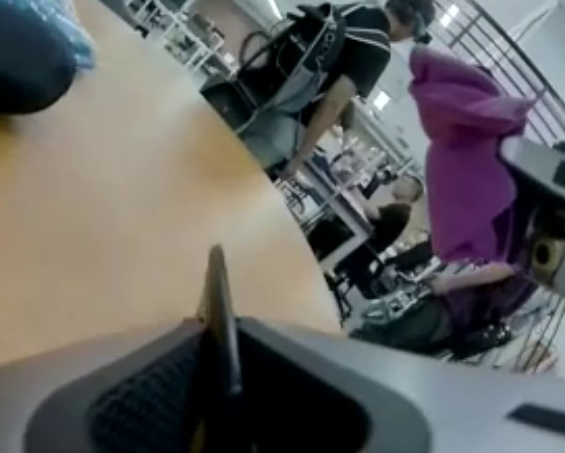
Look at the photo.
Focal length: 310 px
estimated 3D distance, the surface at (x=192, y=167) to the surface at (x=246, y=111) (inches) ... 34.1
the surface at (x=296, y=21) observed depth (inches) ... 39.8
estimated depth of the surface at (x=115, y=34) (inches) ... 19.6
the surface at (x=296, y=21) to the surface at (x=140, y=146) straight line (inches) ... 39.6
